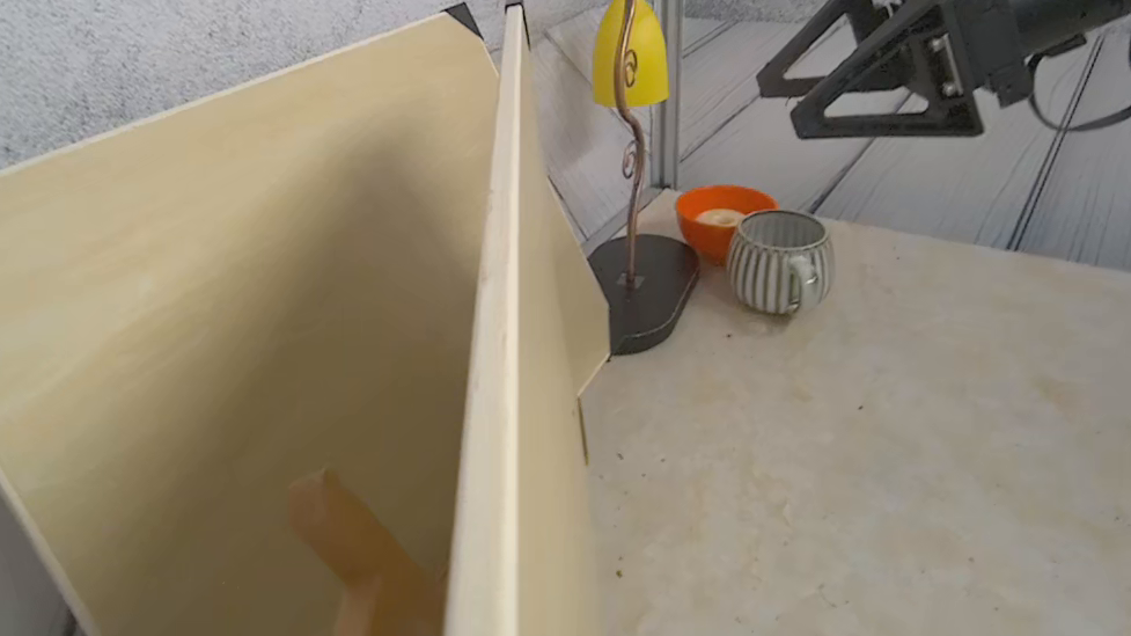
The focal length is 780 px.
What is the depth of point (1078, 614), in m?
0.43
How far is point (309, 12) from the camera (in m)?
0.57
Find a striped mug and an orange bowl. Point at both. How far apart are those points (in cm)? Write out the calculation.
Striped mug: pixel (778, 257), depth ~ 66.5 cm
Orange bowl: pixel (709, 238), depth ~ 75.6 cm
Offset in the image plane ~ 3.3 cm
Depth offset = 75.6 - 66.5 = 9.1 cm
Distance = sqrt(offset in the image plane**2 + depth offset**2) = sqrt(3.3**2 + 9.1**2) = 9.7 cm
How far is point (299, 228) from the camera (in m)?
0.37
